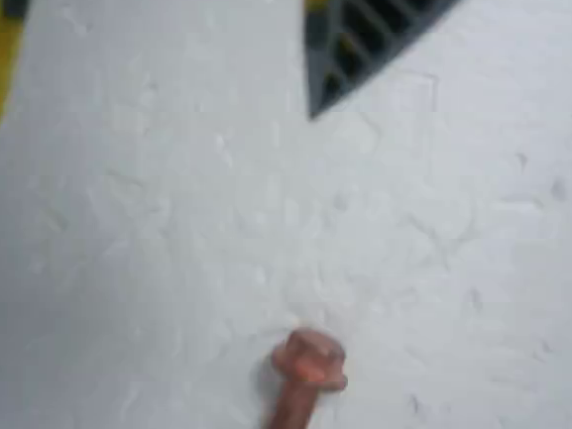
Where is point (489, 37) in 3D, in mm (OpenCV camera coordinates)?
(113, -99, 250)

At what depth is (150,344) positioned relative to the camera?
0.810 ft

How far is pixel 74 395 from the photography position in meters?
0.25

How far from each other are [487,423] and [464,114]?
0.531ft

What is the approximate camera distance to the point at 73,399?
248mm

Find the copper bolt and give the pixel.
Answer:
(306, 362)

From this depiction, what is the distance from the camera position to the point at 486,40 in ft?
0.82

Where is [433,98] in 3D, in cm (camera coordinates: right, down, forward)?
(8.2, -6.4, 25.0)

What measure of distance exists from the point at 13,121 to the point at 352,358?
0.23 meters

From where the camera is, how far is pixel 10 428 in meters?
0.25

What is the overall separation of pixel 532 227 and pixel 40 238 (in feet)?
0.89

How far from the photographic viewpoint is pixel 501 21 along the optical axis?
250mm

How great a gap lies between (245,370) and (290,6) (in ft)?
0.68

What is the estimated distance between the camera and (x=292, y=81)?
0.26 meters

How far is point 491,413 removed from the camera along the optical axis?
234 millimetres
